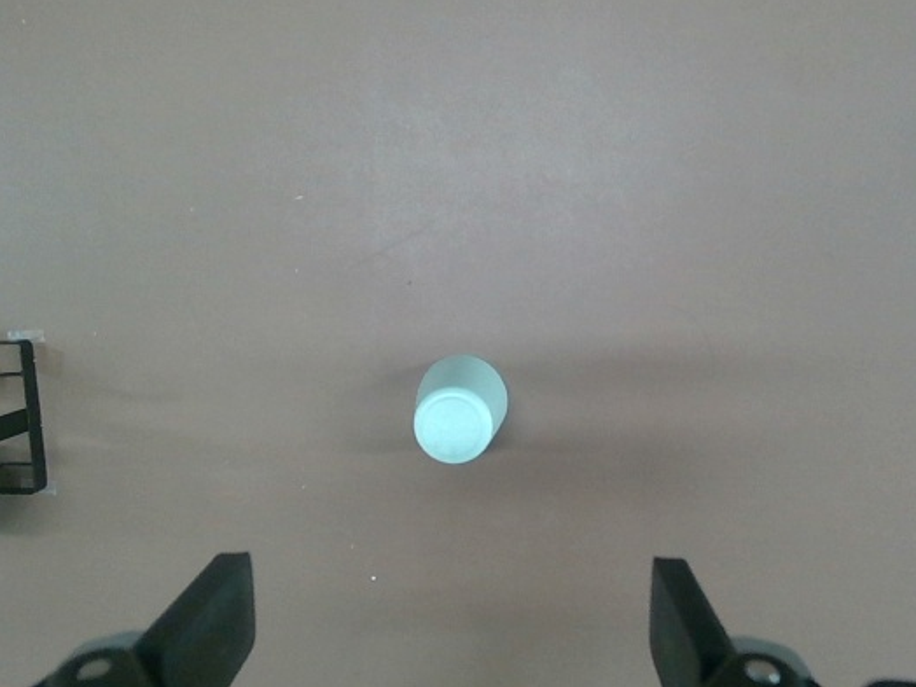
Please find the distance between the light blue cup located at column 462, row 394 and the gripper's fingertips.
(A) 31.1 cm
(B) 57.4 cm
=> A
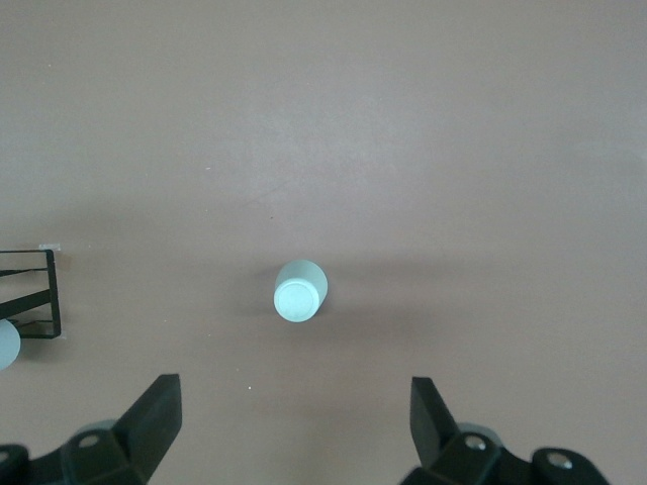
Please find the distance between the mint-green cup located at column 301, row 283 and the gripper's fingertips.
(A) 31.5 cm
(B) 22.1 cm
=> A
